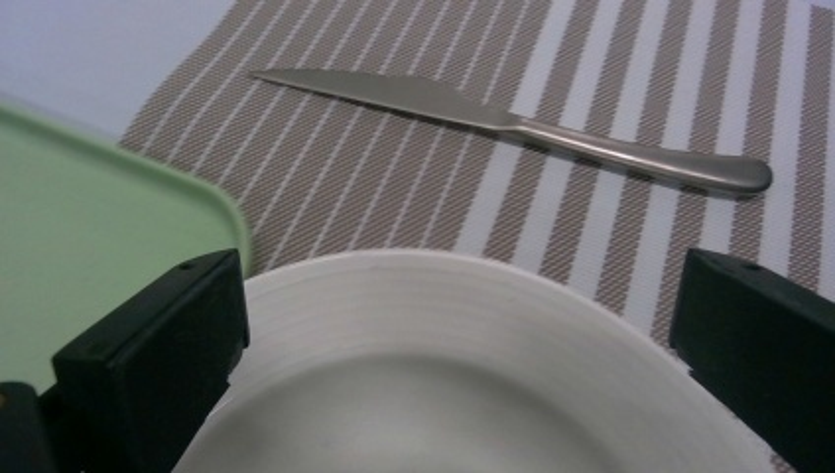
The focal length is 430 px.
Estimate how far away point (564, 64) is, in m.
0.209
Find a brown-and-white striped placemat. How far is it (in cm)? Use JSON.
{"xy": [680, 73], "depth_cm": 20.7}
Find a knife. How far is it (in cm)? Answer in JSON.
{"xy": [737, 174], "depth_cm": 18.0}
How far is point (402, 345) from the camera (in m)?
0.130
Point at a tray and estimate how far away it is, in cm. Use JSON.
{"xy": [109, 217], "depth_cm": 17.3}
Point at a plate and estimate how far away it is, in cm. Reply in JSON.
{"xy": [430, 363], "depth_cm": 13.2}
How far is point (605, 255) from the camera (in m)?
0.171
